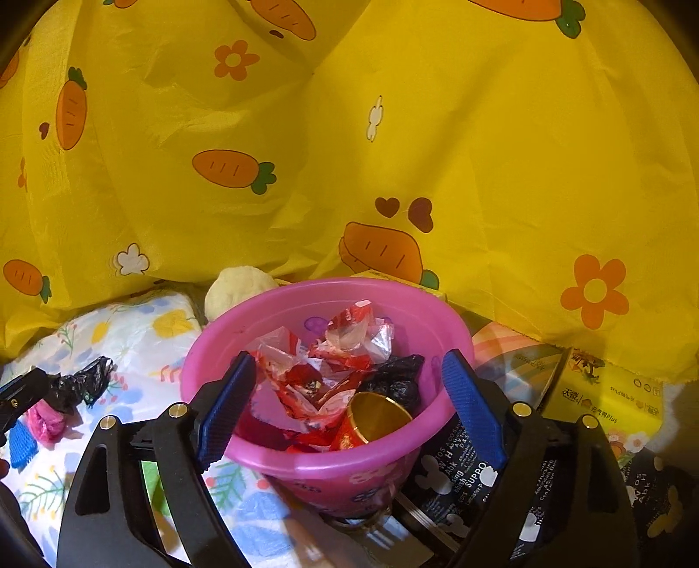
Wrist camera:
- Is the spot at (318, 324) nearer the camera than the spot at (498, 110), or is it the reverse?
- The spot at (498, 110)
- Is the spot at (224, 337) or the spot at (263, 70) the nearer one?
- The spot at (224, 337)
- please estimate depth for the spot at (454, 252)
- Around 33.6 centimetres
